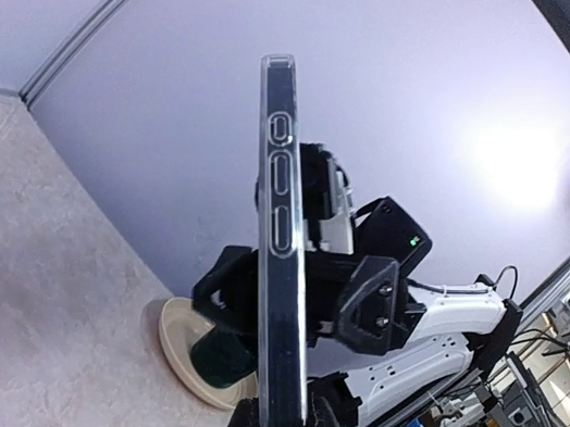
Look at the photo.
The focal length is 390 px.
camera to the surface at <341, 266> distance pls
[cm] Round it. Looks like 26 centimetres.
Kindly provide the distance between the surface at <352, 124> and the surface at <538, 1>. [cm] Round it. I'd say 307 centimetres.
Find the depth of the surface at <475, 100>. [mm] Depth: 648 millimetres.
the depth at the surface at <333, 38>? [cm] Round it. I'd estimate 64 centimetres.
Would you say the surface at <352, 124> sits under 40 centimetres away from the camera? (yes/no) no
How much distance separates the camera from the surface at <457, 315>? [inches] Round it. Roughly 16 inches from the viewpoint.
